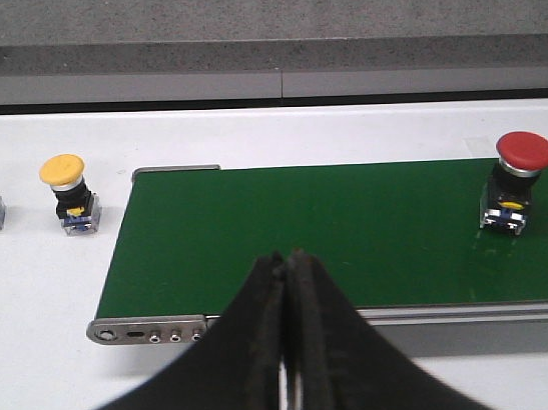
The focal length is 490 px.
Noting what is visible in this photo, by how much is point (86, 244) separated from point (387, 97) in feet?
1.319

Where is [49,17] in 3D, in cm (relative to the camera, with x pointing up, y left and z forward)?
(23.4, 27.9, 60.9)

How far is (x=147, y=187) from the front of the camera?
433mm

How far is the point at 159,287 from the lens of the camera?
0.359 m

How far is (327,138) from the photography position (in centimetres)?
57.9

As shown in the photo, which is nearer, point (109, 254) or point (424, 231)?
point (424, 231)

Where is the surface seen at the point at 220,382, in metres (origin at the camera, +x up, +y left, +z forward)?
(-0.024, 0.007, 0.069)

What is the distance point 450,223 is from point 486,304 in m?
0.074

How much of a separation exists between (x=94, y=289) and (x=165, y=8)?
14.56 inches

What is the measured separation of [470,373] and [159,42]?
1.503 ft

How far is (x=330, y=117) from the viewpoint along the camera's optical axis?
1.995 ft

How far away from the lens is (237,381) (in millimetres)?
69

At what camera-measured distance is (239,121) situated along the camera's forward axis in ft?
1.994

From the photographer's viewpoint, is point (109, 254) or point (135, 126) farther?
point (135, 126)

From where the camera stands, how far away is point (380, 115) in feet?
1.994

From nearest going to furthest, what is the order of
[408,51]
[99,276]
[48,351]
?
[48,351], [99,276], [408,51]

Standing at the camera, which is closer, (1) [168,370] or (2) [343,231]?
(1) [168,370]

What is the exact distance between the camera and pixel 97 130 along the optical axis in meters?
0.604

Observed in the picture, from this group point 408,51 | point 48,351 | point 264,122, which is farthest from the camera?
point 264,122

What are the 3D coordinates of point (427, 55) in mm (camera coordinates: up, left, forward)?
(177, -181, 570)

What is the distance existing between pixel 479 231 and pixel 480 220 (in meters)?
0.011

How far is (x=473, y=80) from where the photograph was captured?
1.991ft

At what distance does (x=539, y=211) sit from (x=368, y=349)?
37.6cm
